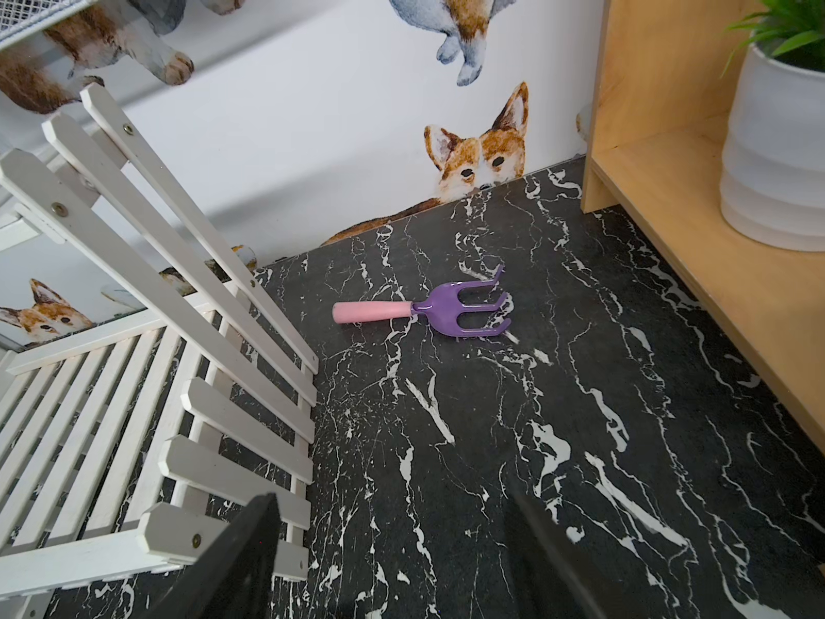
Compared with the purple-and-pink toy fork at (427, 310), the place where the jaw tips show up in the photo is lower.
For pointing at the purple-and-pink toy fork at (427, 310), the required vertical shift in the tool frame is down.
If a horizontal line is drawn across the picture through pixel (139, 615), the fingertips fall above it.
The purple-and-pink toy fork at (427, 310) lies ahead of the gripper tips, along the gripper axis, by 30.0 cm.
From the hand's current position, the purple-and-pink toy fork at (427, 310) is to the right.
